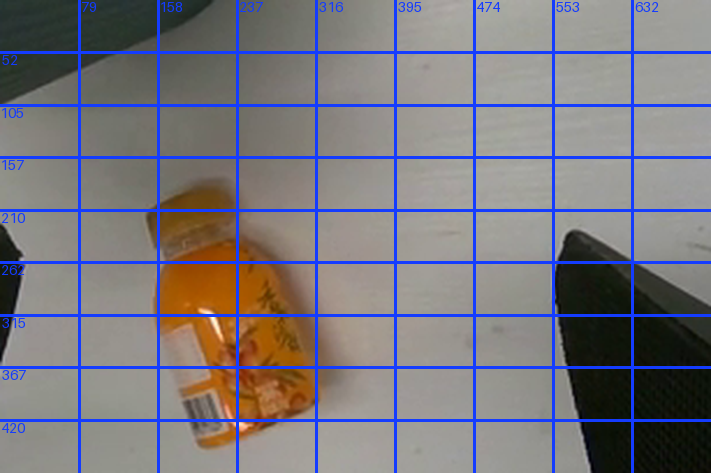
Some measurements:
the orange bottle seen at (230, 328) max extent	117 millimeters
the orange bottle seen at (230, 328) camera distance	417 millimeters
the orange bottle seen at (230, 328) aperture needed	63 millimeters
